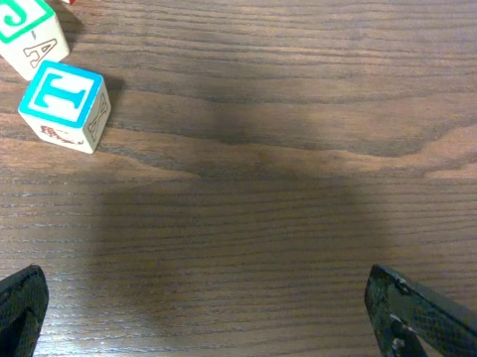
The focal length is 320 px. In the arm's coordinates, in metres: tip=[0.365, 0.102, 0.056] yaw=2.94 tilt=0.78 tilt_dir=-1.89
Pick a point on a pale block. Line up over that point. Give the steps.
Pale block: at (66, 105)
Going straight down, the gripper lands at: (184, 294)
Error right in the picture ≈ -0.060 m
Error up in the picture ≈ 0.083 m
Picture right, in the arm's axes = (cos(yaw), sin(yaw)) = (cos(2.94), sin(2.94)) = (-0.980, 0.200)
Picture up, in the arm's axes = (-sin(yaw), cos(yaw)) = (-0.200, -0.980)
Move = error right × picture right + error up × picture up = -0.060 × (-0.980, 0.200) + 0.083 × (-0.200, -0.980) = (0.042, -0.093) m
New position = tip + move = (0.365, 0.102) + (0.042, -0.093) = (0.407, 0.009) m
Length of the move = √(0.042² + (-0.093)²) = 0.102 m
Lined up already (within 0.02 m)? 0.102 ≥ 0.02, so no
